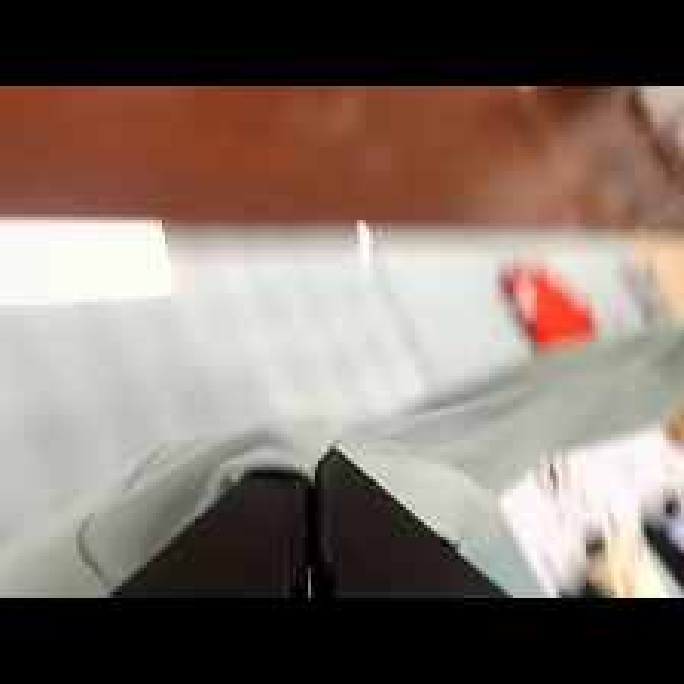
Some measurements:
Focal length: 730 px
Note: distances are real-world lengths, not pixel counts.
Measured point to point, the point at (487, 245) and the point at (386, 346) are 453 mm apart.
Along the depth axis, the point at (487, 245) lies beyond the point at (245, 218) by 415 mm.
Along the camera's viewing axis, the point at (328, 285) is 931 mm out.
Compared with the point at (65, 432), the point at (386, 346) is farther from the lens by 336 mm.
